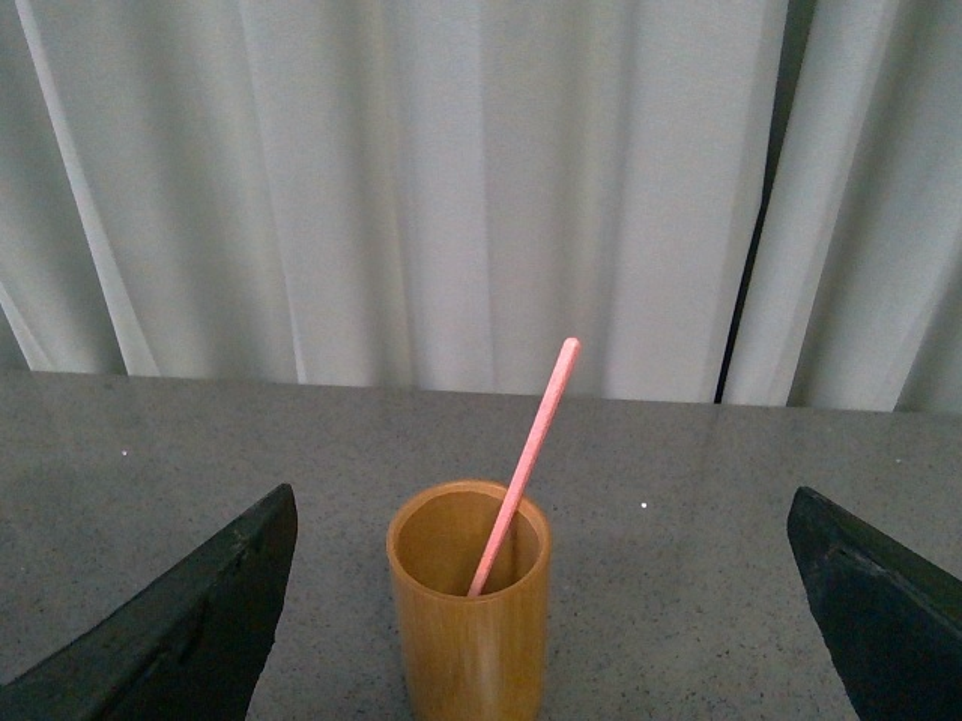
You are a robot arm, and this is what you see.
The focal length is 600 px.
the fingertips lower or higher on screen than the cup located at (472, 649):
Higher
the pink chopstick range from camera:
29 centimeters
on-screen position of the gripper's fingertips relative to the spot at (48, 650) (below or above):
Above
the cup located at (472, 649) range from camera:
28 centimeters
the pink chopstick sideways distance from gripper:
Right by 3 centimeters
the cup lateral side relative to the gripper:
Left
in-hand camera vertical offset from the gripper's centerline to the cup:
Down by 18 centimeters
